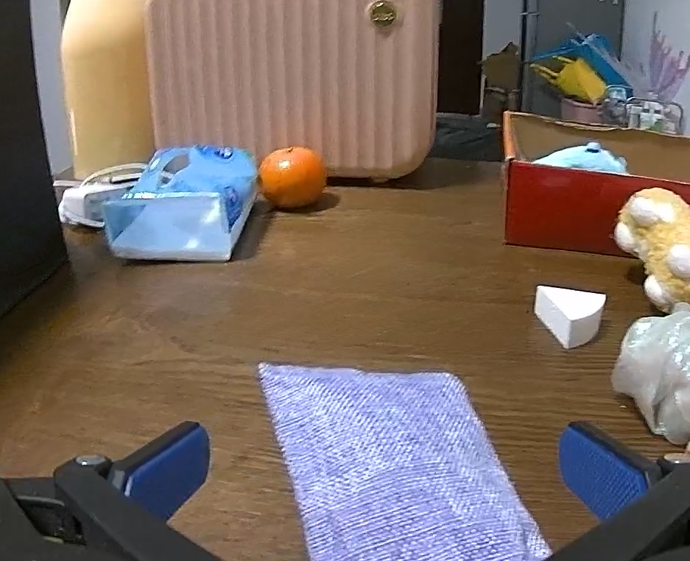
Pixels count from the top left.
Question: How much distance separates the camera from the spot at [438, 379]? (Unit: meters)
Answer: 0.27

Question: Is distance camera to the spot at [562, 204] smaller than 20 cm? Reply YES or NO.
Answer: NO

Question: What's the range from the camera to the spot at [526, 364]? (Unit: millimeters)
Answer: 290

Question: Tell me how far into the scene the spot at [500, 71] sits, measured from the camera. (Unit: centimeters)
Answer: 400

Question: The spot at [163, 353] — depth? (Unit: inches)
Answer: 12

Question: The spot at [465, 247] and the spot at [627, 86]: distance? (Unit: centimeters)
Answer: 213

